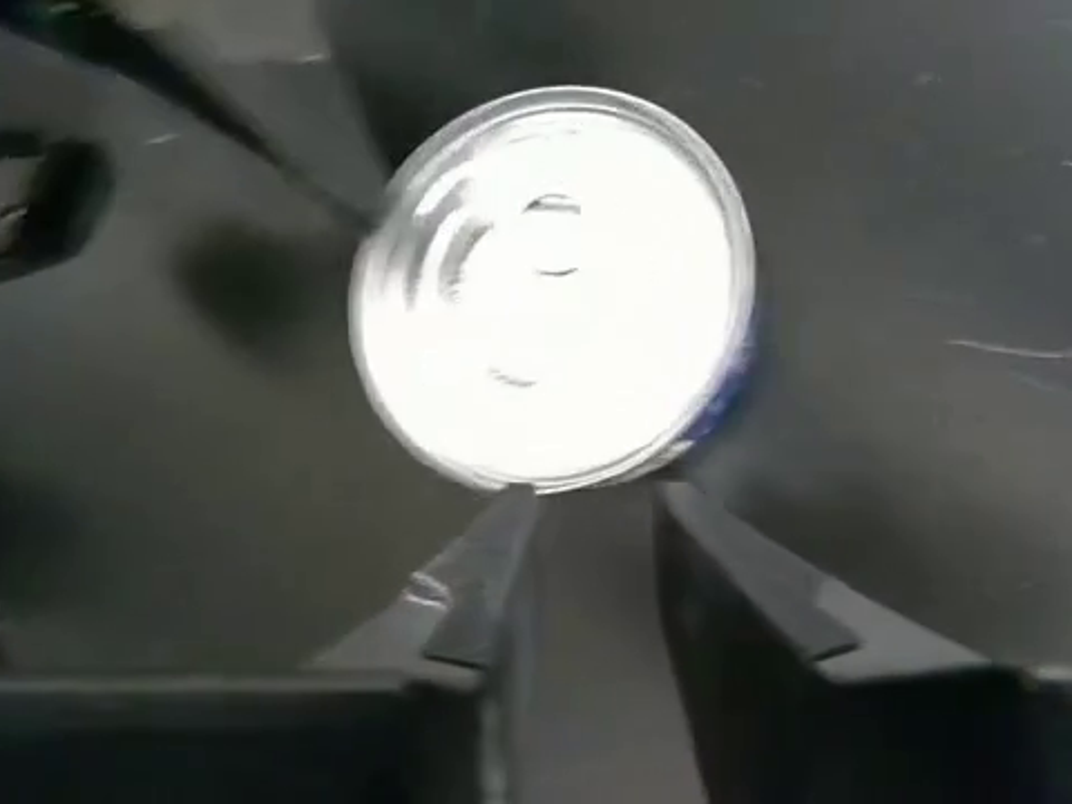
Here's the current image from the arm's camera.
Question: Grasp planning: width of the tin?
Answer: Approx. 3.3 inches.

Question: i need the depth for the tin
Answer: Approx. 5.9 inches.

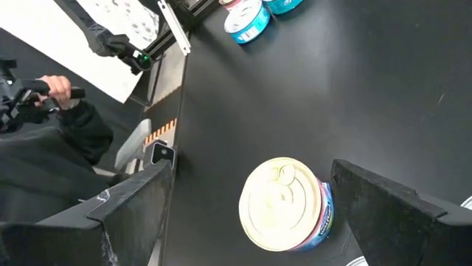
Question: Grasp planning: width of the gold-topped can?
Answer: Approx. 3.5 inches.

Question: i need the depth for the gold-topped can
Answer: Approx. 8.5 inches.

